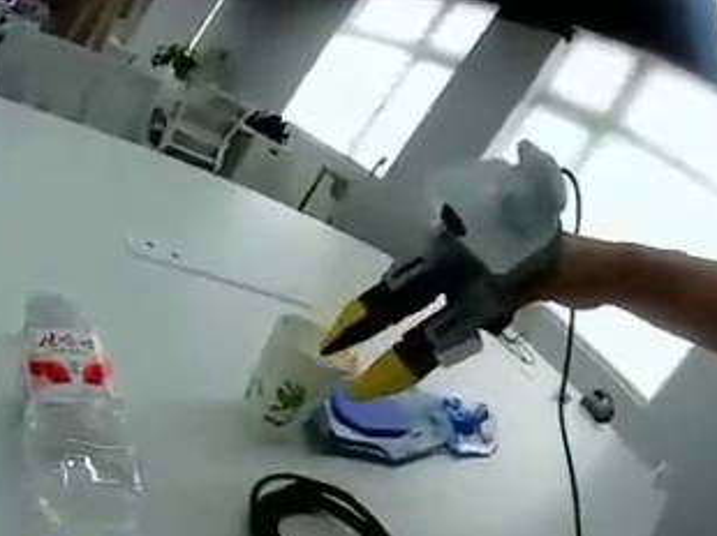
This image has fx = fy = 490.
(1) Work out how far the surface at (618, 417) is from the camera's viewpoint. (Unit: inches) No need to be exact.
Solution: It's about 85 inches away.
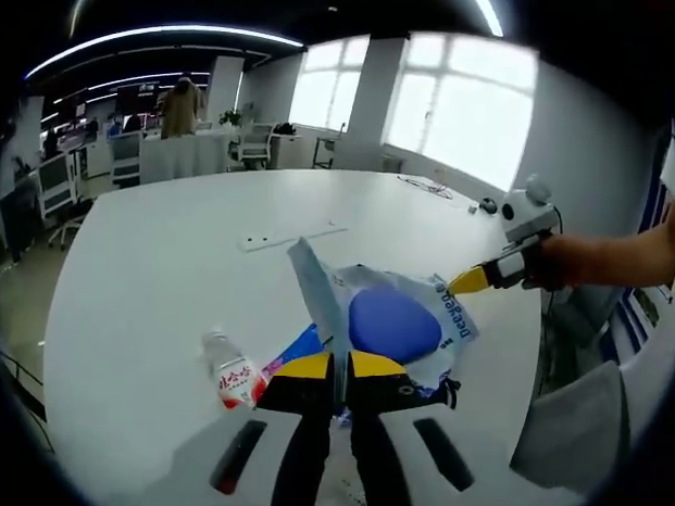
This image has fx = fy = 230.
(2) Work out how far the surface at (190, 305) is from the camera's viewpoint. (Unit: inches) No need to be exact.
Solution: It's about 11 inches away.
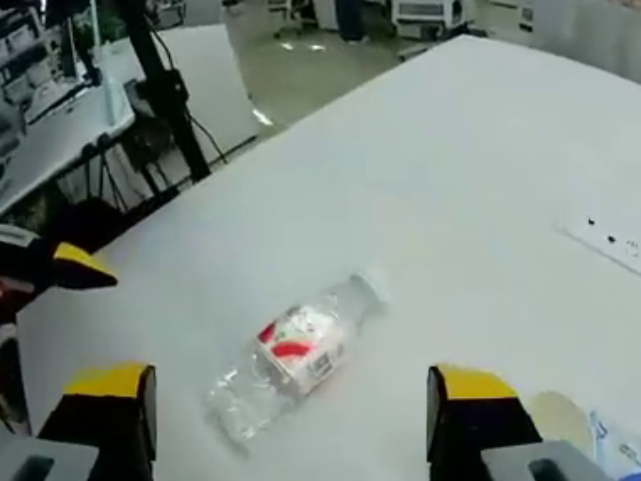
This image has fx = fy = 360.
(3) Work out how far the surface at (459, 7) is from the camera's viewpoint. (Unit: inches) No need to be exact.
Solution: It's about 87 inches away.
